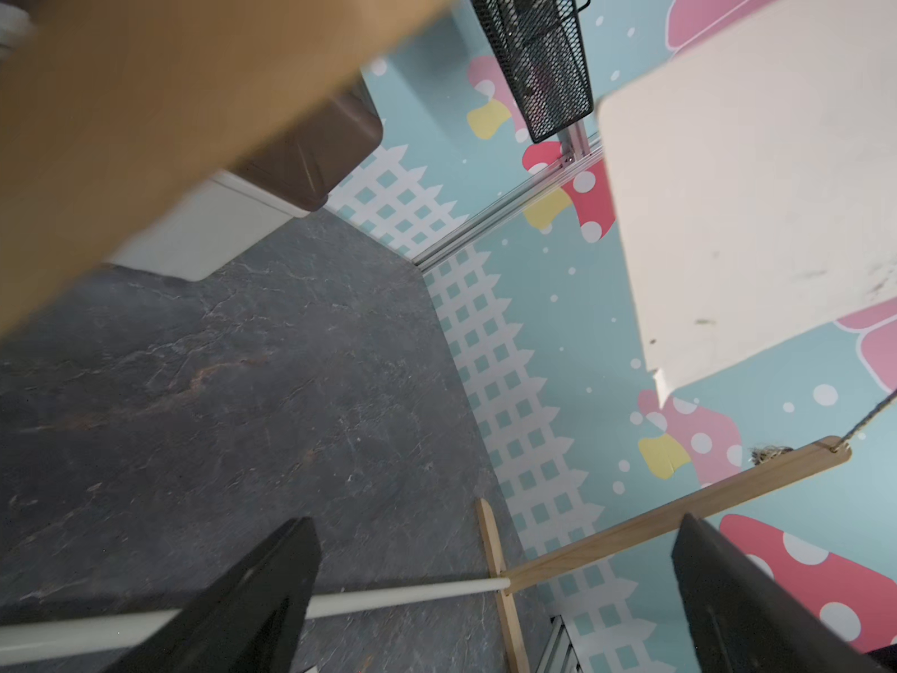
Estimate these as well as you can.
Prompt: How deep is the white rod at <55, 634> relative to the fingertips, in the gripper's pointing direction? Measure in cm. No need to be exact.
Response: Looks like 3 cm.

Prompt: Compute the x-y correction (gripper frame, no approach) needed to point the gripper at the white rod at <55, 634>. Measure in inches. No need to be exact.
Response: It's 8 in to the left and 4 in down.

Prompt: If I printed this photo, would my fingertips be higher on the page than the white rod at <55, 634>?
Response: Yes.

